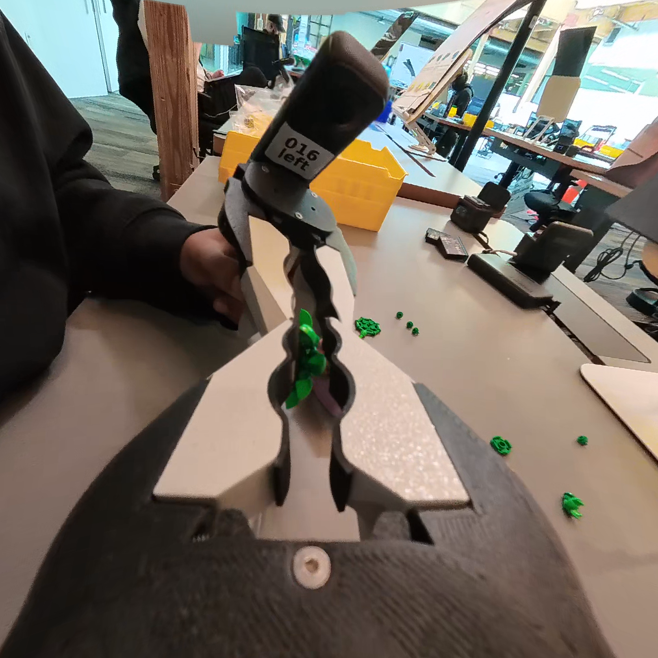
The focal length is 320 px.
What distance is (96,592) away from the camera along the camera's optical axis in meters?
0.05

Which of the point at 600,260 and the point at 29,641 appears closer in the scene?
the point at 29,641

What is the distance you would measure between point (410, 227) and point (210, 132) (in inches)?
80.30

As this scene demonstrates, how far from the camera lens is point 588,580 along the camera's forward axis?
0.663ft

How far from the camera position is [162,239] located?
263 mm

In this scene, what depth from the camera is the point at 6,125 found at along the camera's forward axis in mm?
208

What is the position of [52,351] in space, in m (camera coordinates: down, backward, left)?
(0.018, -0.220, 0.202)

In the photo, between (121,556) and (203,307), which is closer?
(121,556)

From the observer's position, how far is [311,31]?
16.995ft

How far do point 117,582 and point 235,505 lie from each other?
0.02 meters

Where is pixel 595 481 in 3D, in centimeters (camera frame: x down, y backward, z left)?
(12.8, -26.8, -22.0)

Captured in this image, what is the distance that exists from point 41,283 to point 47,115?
15.9cm

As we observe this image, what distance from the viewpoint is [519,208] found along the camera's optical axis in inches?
131.40

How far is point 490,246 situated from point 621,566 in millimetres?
588

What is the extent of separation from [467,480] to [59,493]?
21.3 centimetres

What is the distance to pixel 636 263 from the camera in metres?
3.26

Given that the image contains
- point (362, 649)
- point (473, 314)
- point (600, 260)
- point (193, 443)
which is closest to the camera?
point (362, 649)

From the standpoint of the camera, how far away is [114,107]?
3.75 metres

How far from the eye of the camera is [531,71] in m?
5.24

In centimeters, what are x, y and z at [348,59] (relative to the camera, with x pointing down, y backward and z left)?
(-13.5, -17.0, -0.9)

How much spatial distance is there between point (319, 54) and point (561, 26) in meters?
7.30

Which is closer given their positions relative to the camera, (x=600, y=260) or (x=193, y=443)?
(x=193, y=443)

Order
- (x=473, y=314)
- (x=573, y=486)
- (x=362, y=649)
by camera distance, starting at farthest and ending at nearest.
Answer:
(x=473, y=314), (x=573, y=486), (x=362, y=649)
